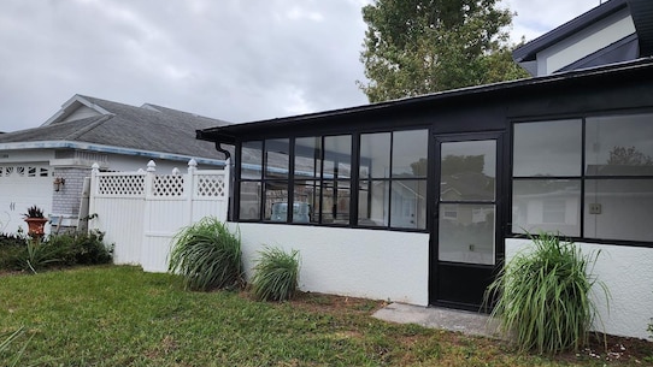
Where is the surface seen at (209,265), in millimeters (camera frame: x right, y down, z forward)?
(-1766, 1231, 6497)

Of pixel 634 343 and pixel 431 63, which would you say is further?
pixel 431 63

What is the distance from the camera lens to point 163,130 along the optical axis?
14703 millimetres

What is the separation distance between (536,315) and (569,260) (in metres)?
0.70

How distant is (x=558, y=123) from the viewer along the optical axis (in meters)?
4.86

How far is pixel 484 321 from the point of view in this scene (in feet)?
15.8

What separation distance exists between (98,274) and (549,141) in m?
7.25

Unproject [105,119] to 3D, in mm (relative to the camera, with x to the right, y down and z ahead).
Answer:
(-6605, -1906, 12970)

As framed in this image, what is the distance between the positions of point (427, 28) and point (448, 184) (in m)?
11.3

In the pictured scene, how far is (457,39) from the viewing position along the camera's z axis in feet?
48.9

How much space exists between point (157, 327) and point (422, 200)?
3.50m

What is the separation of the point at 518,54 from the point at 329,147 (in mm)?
4896

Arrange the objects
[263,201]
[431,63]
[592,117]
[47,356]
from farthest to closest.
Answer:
[431,63] > [263,201] > [592,117] > [47,356]

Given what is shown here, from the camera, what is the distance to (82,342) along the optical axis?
4.11 metres

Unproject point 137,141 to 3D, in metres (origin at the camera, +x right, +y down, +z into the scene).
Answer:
(-5.21, -1.16, 11.98)

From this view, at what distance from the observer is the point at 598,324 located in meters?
4.39

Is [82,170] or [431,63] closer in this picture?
[82,170]

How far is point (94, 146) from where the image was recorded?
33.7 feet

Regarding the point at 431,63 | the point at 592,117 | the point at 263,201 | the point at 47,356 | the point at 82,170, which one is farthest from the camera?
the point at 431,63

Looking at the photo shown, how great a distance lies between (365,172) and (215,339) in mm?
3092

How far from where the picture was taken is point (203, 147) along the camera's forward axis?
1488cm

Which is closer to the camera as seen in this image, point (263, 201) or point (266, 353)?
point (266, 353)

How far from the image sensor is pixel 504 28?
51.8ft
